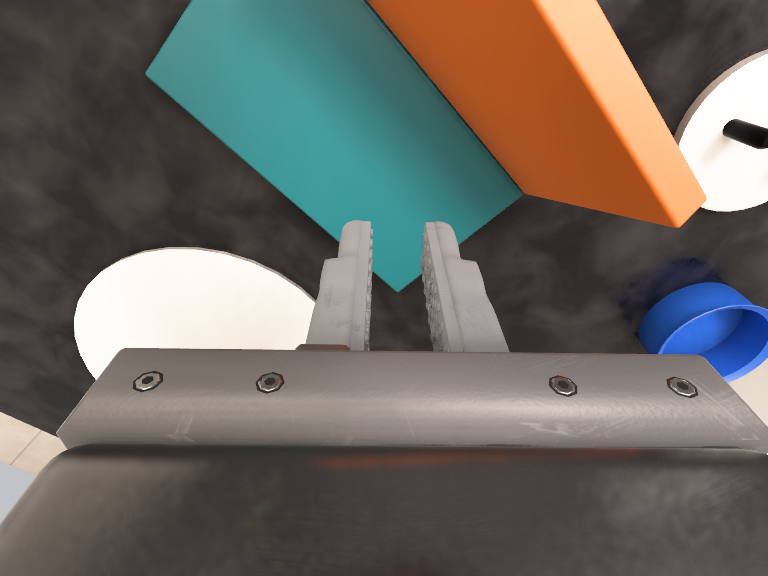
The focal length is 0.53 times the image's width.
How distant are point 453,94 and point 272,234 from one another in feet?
0.581

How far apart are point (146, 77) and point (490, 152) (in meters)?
0.233

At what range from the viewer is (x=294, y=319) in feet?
1.239

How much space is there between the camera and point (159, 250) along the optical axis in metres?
0.342

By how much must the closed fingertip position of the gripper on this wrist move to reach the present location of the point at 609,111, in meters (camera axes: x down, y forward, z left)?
(-0.047, -0.011, -0.077)

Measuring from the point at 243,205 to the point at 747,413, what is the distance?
1.044ft

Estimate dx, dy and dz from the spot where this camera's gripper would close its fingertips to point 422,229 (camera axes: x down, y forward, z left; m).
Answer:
(-0.025, 0.140, -0.023)

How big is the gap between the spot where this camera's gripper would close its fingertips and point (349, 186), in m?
0.135

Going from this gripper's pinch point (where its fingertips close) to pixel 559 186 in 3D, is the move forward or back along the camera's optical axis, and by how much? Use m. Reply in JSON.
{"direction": "forward", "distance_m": 0.071}

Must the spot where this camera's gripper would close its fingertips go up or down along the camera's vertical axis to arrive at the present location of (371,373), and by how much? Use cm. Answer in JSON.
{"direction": "down", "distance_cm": 3.2}

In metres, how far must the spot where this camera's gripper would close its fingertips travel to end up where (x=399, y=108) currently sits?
0.132

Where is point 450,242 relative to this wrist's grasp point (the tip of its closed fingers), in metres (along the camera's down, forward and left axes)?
(0.002, -0.020, -0.018)

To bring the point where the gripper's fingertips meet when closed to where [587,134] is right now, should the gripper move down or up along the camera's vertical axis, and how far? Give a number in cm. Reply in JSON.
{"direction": "up", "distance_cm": 4.6}

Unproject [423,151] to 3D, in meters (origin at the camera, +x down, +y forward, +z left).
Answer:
(-0.089, 0.271, -0.026)

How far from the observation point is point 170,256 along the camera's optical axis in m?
0.344

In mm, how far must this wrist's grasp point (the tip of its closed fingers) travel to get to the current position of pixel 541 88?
87

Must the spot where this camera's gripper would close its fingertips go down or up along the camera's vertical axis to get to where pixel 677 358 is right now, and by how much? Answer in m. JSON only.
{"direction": "down", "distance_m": 0.030}

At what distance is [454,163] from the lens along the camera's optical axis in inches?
10.85

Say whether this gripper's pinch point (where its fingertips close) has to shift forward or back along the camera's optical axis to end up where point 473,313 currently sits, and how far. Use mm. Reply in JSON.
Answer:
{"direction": "back", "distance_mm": 54}

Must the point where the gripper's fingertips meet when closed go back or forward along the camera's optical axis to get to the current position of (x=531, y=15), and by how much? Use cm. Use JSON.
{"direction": "back", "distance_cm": 2.4}
